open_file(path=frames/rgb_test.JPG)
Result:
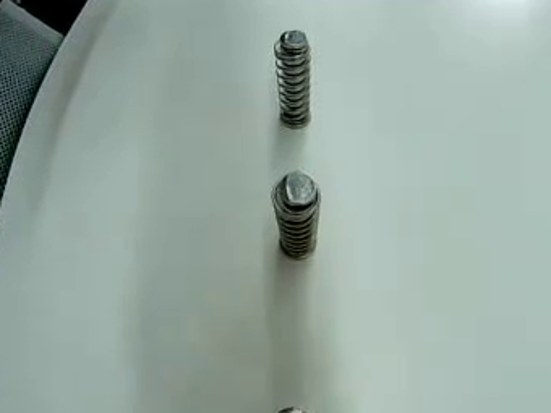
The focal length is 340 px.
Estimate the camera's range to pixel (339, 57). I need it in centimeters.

20.6

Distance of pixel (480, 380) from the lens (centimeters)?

12.8

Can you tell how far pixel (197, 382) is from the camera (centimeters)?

13.6

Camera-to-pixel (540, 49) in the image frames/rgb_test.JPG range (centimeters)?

21.8

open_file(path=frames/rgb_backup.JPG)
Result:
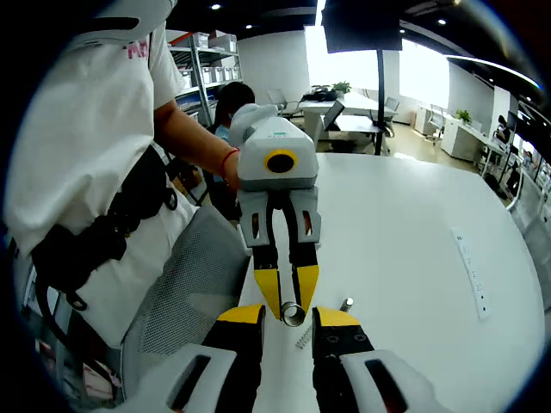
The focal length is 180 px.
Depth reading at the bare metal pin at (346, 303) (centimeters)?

25.7

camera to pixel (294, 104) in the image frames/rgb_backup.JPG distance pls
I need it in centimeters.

318.7

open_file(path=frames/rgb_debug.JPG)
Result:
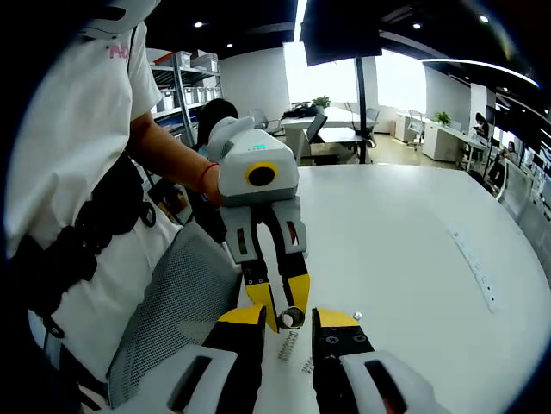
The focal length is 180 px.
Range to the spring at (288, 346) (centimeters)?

24.0

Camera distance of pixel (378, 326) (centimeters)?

24.3

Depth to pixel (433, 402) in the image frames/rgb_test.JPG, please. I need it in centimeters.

12.6

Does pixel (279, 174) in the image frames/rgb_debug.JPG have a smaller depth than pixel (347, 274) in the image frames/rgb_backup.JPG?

Yep

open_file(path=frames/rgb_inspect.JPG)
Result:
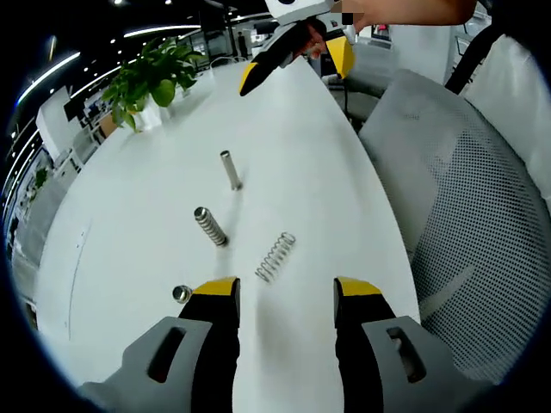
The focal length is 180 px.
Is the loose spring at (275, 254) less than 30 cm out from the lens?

Yep

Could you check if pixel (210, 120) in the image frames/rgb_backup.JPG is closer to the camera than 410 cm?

Yep

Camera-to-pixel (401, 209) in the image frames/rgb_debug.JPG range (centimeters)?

47.2

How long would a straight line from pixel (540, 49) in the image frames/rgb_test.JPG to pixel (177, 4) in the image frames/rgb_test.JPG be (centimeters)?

31.4

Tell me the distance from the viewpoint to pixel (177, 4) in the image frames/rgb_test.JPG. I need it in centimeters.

24.5

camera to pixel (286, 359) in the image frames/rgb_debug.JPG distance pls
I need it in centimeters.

22.7

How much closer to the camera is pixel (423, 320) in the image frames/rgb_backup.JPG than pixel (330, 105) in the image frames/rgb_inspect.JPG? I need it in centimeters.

15.4

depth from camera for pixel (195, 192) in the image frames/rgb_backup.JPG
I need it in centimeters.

181.4

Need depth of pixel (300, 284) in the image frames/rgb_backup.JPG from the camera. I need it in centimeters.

15.2

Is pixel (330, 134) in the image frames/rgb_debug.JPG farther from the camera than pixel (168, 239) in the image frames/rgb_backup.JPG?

Yep

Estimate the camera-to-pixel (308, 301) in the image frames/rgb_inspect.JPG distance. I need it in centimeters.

14.7

